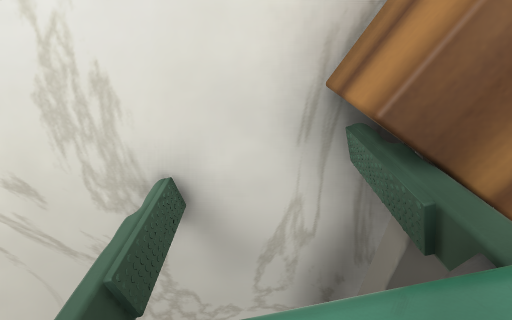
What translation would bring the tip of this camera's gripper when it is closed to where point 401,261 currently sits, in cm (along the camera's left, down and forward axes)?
(-6.4, 4.1, -3.1)

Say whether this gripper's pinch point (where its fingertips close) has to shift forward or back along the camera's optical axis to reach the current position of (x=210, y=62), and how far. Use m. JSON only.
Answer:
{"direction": "back", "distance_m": 0.026}

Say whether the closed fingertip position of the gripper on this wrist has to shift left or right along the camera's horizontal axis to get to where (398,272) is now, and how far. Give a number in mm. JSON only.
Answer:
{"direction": "right", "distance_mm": 65}

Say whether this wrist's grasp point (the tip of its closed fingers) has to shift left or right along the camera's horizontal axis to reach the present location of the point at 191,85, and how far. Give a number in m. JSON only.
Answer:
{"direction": "left", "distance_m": 0.034}

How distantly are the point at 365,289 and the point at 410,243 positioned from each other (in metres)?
0.046

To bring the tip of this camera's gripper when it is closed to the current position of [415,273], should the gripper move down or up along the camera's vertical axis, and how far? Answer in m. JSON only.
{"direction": "down", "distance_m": 0.049}

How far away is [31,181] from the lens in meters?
0.148

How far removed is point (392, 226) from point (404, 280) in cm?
2.7

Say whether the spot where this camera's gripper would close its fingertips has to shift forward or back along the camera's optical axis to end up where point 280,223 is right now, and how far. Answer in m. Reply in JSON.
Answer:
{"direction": "forward", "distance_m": 0.019}

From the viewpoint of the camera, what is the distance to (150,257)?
0.353 ft

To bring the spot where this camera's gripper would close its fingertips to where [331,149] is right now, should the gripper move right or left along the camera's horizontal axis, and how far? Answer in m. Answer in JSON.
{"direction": "right", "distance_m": 0.040}

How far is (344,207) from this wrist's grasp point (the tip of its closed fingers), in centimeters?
6.1

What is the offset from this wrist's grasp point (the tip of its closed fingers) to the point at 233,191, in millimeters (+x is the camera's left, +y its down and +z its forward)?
(16, 14, 7)

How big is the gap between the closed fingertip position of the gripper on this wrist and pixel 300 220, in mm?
47

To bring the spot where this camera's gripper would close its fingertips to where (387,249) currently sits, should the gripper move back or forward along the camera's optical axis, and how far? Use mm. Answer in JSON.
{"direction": "back", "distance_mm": 24}

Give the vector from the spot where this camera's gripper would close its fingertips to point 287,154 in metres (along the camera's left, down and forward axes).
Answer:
(-0.016, -0.008, -0.003)

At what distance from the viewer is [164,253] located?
11.8cm

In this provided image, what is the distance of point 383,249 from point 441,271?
0.085 feet

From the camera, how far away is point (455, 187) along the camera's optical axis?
0.241ft

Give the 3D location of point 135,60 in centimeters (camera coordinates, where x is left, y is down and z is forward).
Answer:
(5.7, -4.7, 11.9)
